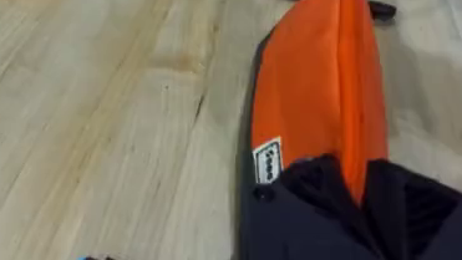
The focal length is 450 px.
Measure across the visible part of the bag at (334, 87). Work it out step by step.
Actual span ≈ 7.4 cm
Opposite edges: (255, 91), (383, 85)
Apparent span = √((383 − 255)² + (91 − 85)²) = 128 px
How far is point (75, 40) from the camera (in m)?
0.346
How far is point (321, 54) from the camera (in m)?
0.229
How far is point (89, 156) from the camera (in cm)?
28.0
